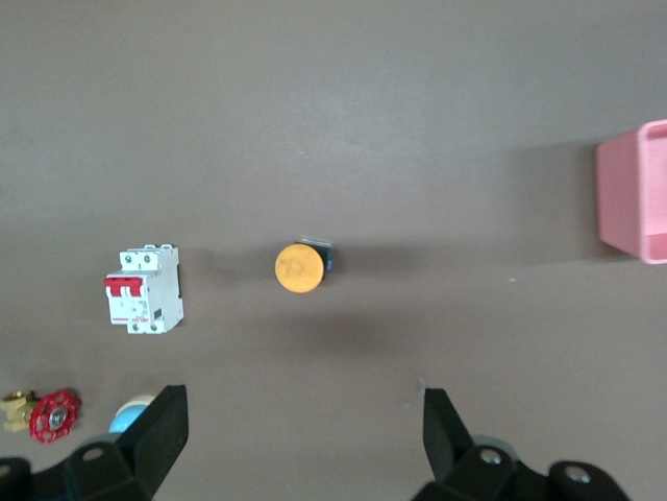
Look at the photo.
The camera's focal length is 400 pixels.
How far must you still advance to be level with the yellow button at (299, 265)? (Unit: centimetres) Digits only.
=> 15.9
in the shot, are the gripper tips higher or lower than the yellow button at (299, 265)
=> lower
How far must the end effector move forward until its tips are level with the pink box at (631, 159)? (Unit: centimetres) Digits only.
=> 16.3
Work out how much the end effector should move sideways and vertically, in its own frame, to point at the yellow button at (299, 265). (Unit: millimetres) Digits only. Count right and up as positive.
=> (-16, 31)
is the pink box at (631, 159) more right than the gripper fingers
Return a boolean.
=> true
